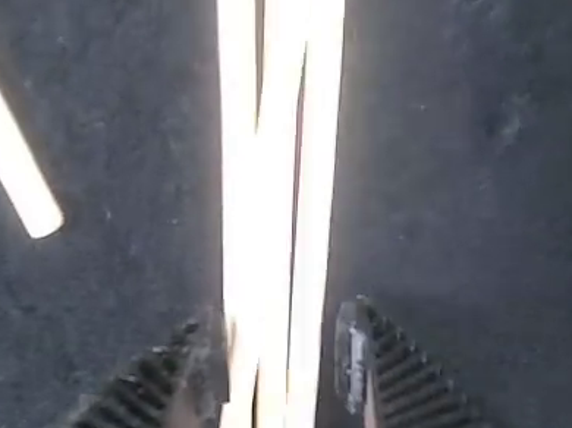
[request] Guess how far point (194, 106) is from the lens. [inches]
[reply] 4.9 in
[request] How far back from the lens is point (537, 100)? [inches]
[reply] 5.0 in
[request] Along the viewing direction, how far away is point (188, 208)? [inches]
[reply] 5.2 in
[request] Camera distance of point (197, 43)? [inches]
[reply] 4.7 in
